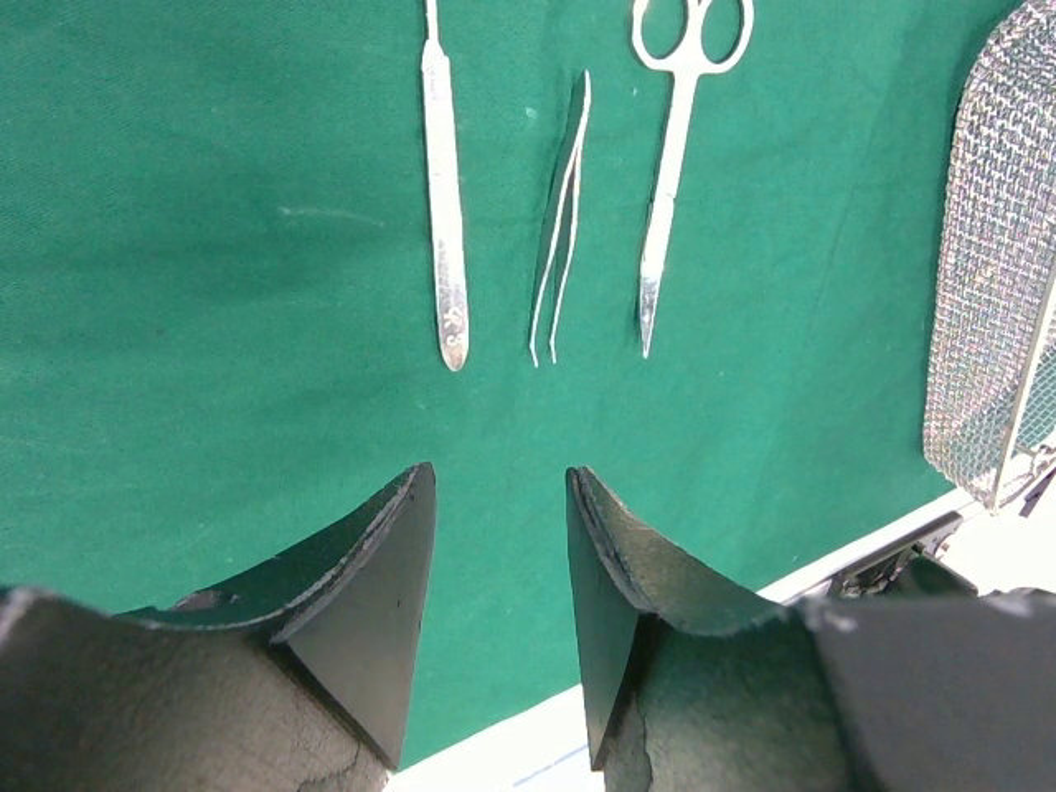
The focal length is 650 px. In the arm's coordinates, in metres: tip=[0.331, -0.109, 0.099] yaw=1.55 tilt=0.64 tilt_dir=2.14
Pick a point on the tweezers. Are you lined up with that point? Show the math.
Tweezers: at (563, 210)
Spot straight below the gripper: (377, 340)
Error right in the image ≈ 0.069 m
Error up in the image ≈ 0.032 m
Image right, in the arm's axes = (cos(yaw), sin(yaw)) = (cos(1.55), sin(1.55)) = (0.021, 1.000)
Image up, in the arm's axes = (-sin(yaw), cos(yaw)) = (-1.000, 0.021)
Move = error right · image right + error up · image up = 0.069 · (0.021, 1.000) + 0.032 · (-1.000, 0.021) = (-0.031, 0.070) m
New position = tip + move = (0.331, -0.109) + (-0.031, 0.070) = (0.300, -0.039) m
Distance to move = √((-0.031)² + 0.070²) = 0.077 m
Lined up (within 0.02 m)? 0.077 ≥ 0.02, so no
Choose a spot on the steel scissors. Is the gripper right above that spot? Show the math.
Steel scissors: at (687, 61)
Spot straight below the gripper: (377, 340)
Error right in the image ≈ 0.118 m
Error up in the image ≈ 0.077 m
Image right, in the arm's axes = (cos(yaw), sin(yaw)) = (cos(1.55), sin(1.55)) = (0.021, 1.000)
Image up, in the arm's axes = (-sin(yaw), cos(yaw)) = (-1.000, 0.021)
Move = error right · image right + error up · image up = 0.118 · (0.021, 1.000) + 0.077 · (-1.000, 0.021) = (-0.075, 0.120) m
New position = tip + move = (0.331, -0.109) + (-0.075, 0.120) = (0.256, 0.011) m
Distance to move = √((-0.075)² + 0.120²) = 0.142 m
Lined up (within 0.02 m)? 0.142 ≥ 0.02, so no
